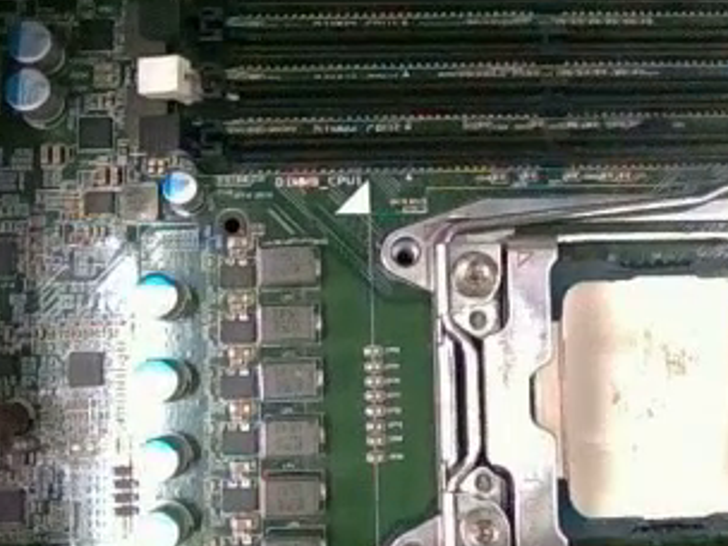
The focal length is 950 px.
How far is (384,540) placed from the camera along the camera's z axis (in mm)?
176

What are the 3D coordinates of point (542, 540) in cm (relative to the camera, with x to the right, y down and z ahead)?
(3.2, 4.8, 16.9)

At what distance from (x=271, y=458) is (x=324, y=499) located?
0.49 inches

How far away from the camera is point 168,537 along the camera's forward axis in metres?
0.169

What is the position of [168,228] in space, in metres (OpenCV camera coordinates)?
(-0.036, -0.008, 0.183)

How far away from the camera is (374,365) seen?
7.05 inches

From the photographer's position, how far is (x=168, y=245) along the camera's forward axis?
0.599 ft

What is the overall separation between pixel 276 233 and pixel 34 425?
0.057 metres

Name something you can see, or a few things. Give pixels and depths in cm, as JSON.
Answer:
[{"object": "cpu", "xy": [657, 401], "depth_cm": 16.9}]

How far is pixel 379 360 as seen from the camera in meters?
0.179

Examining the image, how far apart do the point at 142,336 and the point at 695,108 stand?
115 millimetres

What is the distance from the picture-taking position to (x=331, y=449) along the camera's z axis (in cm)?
17.8

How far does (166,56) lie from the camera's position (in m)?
0.167

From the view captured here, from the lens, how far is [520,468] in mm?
170
